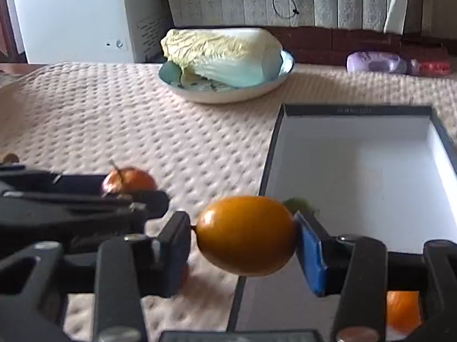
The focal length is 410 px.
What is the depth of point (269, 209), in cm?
12.8
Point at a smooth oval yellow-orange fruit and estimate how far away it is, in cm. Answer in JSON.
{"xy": [247, 235], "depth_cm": 12.2}
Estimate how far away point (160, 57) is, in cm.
225.7
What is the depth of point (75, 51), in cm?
214.8
